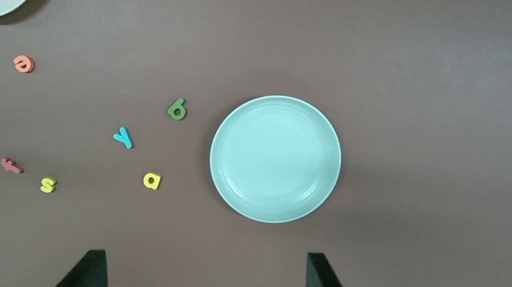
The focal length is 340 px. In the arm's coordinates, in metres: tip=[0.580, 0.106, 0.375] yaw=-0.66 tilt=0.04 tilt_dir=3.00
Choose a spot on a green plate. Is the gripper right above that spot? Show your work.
Green plate: at (275, 158)
Spot straight below the gripper: (231, 141)
Offset right in the image ≈ 0.068 m
Offset up in the image ≈ -0.029 m
Image right, in the arm's axes = (cos(yaw), sin(yaw)) = (cos(-0.66), sin(-0.66)) = (0.790, -0.613)
Image up, in the arm's axes = (-sin(yaw), cos(yaw)) = (0.613, 0.790)
Move = offset right × image right + offset up × image up = 0.068 × (0.790, -0.613) + (-0.029) × (0.613, 0.790) = (0.036, -0.065) m
New position = tip + move = (0.580, 0.106) + (0.036, -0.065) = (0.616, 0.041) m
Distance to move = √(0.036² + (-0.065)²) = 0.074 m
Lined up (within 0.02 m)? 0.074 ≥ 0.02, so no
